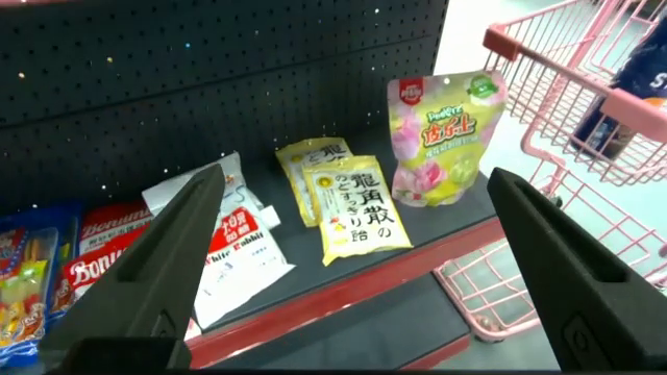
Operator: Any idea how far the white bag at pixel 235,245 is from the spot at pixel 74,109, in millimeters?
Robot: I'd say 285 millimetres.
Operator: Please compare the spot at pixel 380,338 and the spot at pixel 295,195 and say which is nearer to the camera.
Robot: Looks like the spot at pixel 295,195.
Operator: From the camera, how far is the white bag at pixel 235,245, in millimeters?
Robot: 466 millimetres, roughly.
